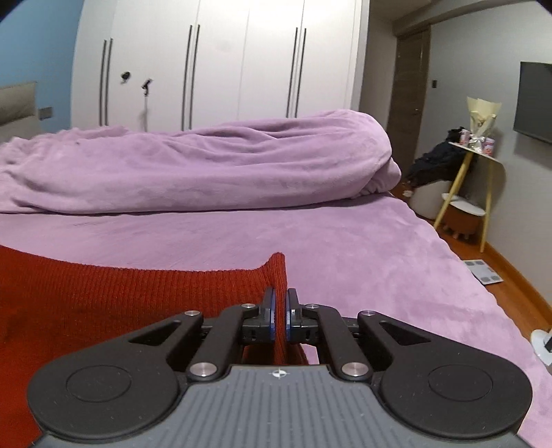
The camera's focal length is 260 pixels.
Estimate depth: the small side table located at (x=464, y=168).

Measured from the camera, the small side table located at (x=464, y=168) is 1.37 metres away.

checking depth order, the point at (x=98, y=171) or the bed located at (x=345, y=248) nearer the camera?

Between the bed located at (x=345, y=248) and the point at (x=98, y=171), the nearer to the camera turns out to be the bed located at (x=345, y=248).

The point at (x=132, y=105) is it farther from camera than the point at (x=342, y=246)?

yep

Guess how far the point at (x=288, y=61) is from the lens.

The depth of the point at (x=288, y=61) is 1.53 metres.

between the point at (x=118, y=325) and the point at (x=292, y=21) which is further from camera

Of the point at (x=118, y=325) and the point at (x=292, y=21), the one sitting further away is the point at (x=292, y=21).

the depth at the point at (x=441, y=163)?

The camera sees the point at (x=441, y=163) at a depth of 1.63 metres.

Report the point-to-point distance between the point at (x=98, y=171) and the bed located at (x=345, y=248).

The real-world distance between the point at (x=98, y=171) and the bed located at (x=345, y=248) is approximately 0.61 metres.

